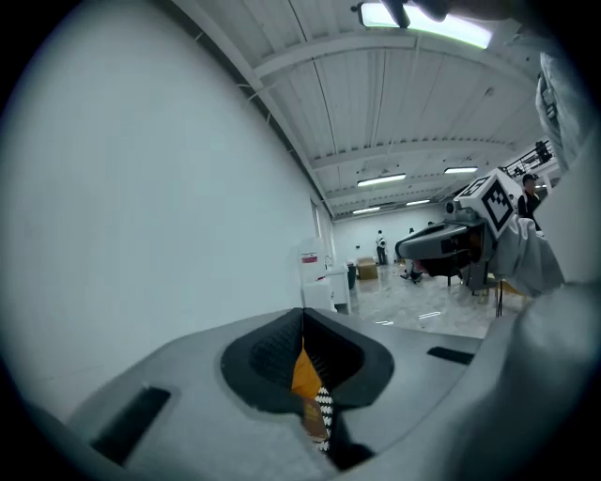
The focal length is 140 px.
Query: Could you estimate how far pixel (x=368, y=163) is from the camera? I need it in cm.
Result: 249.2 cm
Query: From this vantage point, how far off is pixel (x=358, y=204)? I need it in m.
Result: 4.303 m
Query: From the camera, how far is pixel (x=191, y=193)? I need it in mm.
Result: 479 mm
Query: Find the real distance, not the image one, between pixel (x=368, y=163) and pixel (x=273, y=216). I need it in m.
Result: 2.450 m
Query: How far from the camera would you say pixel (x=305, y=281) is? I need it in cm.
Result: 147.5 cm
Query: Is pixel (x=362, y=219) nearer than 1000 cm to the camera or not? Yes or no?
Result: yes
